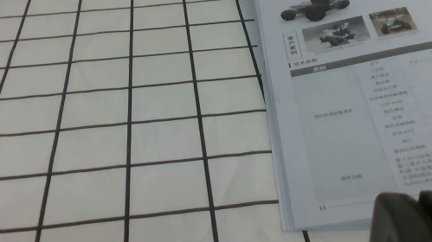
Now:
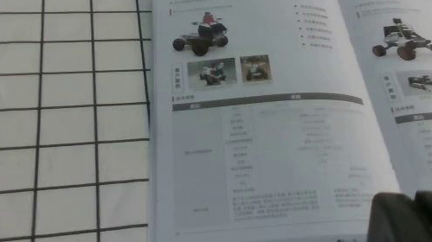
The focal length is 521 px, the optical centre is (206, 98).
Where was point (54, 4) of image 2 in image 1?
[144, 0]
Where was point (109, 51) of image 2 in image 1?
[207, 33]
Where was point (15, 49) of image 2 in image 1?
[102, 38]
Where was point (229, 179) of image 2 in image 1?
[385, 137]
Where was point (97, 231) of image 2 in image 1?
[210, 209]
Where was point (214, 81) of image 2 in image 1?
[340, 41]
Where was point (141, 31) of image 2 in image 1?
[242, 13]
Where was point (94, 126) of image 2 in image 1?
[196, 100]
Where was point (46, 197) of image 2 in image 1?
[141, 174]
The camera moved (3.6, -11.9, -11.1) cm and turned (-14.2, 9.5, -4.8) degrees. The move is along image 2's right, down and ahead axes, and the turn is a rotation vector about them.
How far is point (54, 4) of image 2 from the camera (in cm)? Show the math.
In image 1: (144, 0)
Lens distortion: small
Corrected for the turn = (144, 0) rotated by (14.2, -9.5, 4.8) degrees = (59, -159)
Parallax in y = -159 - 4 = -163 px
Pixels from centre = -159 - 98 = -257 px
Depth = (focal length * move down - pixels from centre * move ahead) / parallax = (521 * (-11.9) - (-257) * (-11.1)) / (-163) = (-6199.9 - 2852.7) / (-163) = -9052.6 / (-163) = 55.5 cm
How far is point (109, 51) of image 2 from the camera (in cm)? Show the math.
In image 1: (207, 33)
Lens distortion: small
Corrected for the turn = (207, 33) rotated by (14.2, -9.5, 4.8) degrees = (128, -111)
Parallax in y = -111 - 51 = -162 px
Pixels from centre = -111 - 98 = -209 px
Depth = (focal length * move down - pixels from centre * move ahead) / parallax = (521 * (-11.9) - (-209) * (-11.1)) / (-162) = (-6199.9 - 2319.9) / (-162) = -8519.8 / (-162) = 52.6 cm
